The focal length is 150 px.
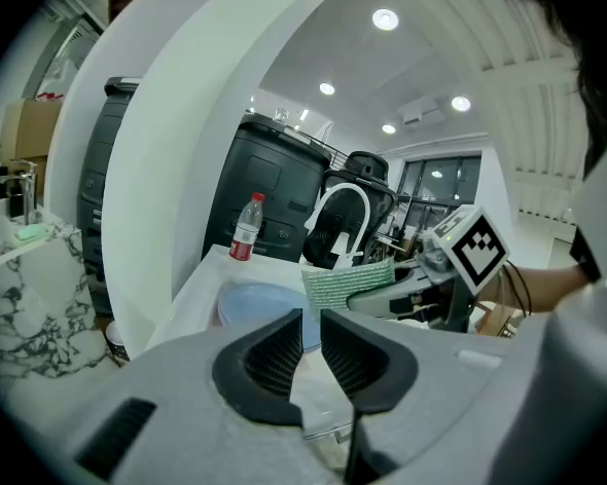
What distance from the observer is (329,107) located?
4395 mm

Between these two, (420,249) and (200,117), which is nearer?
(420,249)

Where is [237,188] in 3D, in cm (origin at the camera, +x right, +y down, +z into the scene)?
(-30.1, -24.1, 65.0)

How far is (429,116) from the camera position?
124.10 inches

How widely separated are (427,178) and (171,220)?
7249 millimetres

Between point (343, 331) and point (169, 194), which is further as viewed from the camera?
point (169, 194)

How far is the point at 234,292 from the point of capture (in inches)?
13.35

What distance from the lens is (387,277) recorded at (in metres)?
0.181

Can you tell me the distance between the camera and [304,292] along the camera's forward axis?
477 mm

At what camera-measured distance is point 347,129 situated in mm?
5070

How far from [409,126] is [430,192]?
2572 mm

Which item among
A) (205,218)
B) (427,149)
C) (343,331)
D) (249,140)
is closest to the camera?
(343,331)

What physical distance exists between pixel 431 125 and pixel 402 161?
207.1 centimetres

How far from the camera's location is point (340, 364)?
8.4cm

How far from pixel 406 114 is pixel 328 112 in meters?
2.760

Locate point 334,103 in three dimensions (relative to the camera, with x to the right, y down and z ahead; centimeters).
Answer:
(103.9, -485.5, 418.6)

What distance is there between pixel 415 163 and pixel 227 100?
302.12 inches

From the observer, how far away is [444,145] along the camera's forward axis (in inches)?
141.76

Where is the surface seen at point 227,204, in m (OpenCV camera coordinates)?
(-0.345, -0.168, 0.660)

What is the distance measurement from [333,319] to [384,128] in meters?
6.941

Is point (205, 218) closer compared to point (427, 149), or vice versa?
point (205, 218)

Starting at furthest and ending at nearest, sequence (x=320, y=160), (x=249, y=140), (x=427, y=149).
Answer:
(x=427, y=149) → (x=320, y=160) → (x=249, y=140)

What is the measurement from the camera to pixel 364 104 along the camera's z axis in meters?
3.896
